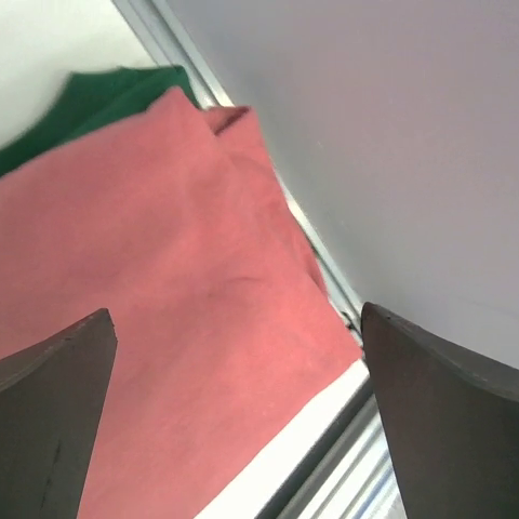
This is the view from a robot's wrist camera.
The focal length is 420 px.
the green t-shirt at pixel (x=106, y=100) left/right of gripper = Left
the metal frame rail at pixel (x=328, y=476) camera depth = 38.4 cm
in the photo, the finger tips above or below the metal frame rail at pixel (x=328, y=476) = Above
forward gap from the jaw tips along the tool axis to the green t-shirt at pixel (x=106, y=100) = 16.3 cm
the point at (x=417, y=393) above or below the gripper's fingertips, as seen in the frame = Below
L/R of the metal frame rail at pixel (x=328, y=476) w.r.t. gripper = Right
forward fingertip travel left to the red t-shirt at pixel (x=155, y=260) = 9.7 cm
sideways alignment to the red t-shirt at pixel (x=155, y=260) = 5.7 cm to the left
